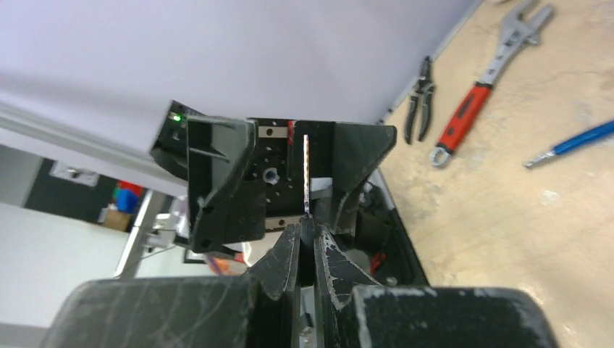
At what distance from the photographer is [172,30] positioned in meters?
0.554

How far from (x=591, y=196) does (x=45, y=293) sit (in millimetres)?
2882

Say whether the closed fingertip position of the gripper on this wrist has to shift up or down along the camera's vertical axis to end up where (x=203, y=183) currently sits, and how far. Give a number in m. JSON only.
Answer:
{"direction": "up", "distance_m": 0.023}

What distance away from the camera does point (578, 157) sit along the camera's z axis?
317 millimetres

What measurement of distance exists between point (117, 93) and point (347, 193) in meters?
0.573

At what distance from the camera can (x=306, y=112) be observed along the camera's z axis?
692mm

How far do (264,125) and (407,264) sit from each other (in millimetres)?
319

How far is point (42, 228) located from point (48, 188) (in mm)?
1828

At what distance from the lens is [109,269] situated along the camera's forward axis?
7.837 feet

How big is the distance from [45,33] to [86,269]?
7.725ft

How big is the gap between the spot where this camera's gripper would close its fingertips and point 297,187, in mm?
130

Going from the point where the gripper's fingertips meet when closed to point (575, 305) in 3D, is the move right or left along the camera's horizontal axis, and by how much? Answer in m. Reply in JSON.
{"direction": "right", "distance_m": 0.239}

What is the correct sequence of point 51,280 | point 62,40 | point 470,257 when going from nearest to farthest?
point 470,257 → point 62,40 → point 51,280

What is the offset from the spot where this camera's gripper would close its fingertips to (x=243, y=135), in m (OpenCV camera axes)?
(-0.035, -0.049, 0.018)

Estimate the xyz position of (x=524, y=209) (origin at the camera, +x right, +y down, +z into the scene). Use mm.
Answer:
(236, 34, 347)

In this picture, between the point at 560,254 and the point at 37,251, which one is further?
the point at 37,251

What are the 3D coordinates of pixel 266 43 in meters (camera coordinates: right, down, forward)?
(-0.086, -0.254, 0.589)

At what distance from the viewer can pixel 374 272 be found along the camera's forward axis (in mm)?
515

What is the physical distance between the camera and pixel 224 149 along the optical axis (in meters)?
0.198

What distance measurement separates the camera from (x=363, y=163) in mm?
234

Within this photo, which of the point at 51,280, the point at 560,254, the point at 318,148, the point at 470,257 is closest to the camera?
the point at 318,148

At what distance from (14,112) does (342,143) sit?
2.305ft

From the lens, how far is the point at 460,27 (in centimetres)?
54.2

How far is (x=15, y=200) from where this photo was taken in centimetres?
241.0

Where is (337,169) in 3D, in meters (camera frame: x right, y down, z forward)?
(0.021, -0.008, 0.269)

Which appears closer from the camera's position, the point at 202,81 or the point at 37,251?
the point at 202,81

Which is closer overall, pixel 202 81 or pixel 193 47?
pixel 193 47
